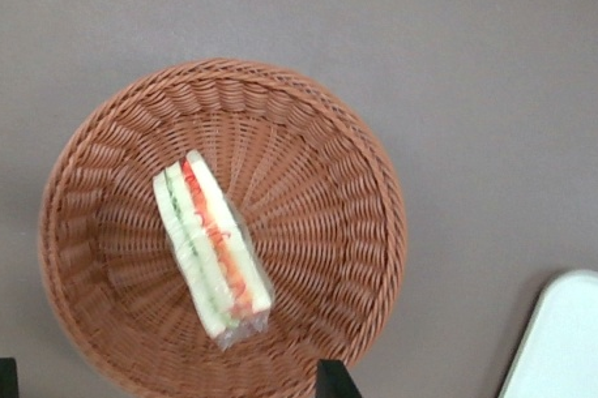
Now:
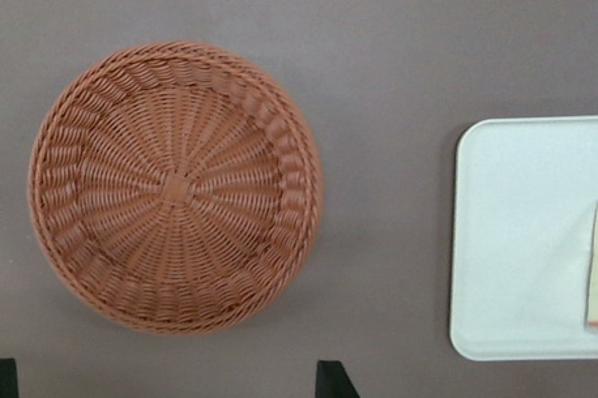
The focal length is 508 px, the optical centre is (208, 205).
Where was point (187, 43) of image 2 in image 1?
[302, 79]
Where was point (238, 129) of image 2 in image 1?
[316, 193]
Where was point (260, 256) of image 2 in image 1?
[289, 345]
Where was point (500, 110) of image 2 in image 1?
out of view
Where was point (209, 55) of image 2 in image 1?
[323, 102]
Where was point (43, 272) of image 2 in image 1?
[26, 279]
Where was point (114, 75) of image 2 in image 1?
[201, 84]
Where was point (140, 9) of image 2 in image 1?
[249, 15]
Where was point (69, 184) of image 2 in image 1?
[96, 191]
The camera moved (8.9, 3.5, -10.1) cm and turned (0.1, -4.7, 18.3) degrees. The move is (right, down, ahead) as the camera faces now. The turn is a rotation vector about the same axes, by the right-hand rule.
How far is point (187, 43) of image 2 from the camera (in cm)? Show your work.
Match in image 1: (302, 79)
Lens distortion: small
Corrected for the turn = (302, 79) rotated by (-0.1, 4.7, -18.3) degrees = (300, 48)
Parallax in x = 300 - 187 = 113 px
Pixels from centre = 300 - 208 = 92 px
Depth = (focal length * move right - pixels from centre * move ahead) / parallax = (508 * 8.9 - 92 * (-10.1)) / 113 = (4521.2 - (-929.2)) / 113 = 5450.4 / 113 = 48.2 cm
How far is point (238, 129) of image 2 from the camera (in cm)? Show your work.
Match in image 1: (316, 193)
Lens distortion: small
Corrected for the turn = (316, 193) rotated by (-0.1, 4.7, -18.3) degrees = (350, 153)
Parallax in x = 350 - 238 = 112 px
Pixels from centre = 350 - 208 = 142 px
Depth = (focal length * move right - pixels from centre * move ahead) / parallax = (508 * 8.9 - 142 * (-10.1)) / 112 = (4521.2 - (-1434.2)) / 112 = 5955.4 / 112 = 53.2 cm
